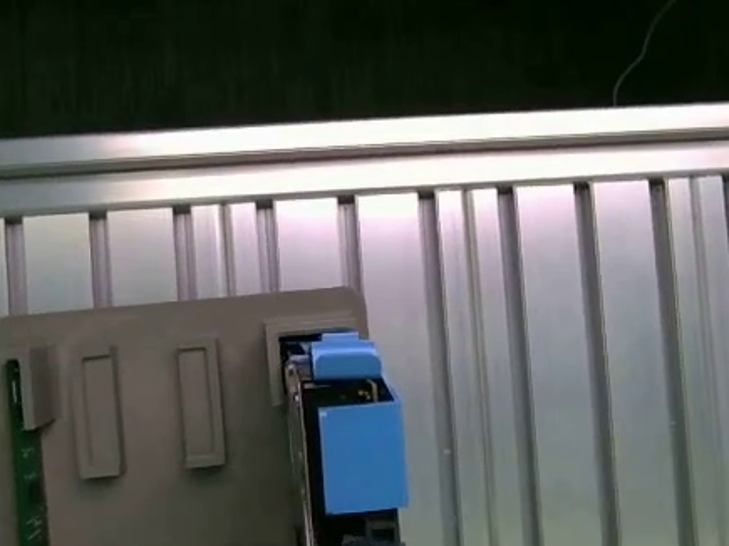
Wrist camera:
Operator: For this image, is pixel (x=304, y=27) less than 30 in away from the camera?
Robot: nope
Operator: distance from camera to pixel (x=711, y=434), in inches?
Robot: Approximately 13.4 in.
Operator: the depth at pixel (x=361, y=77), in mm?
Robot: 1102 mm or so.
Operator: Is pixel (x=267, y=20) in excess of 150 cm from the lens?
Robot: nope
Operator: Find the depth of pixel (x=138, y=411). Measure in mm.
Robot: The depth is 298 mm.
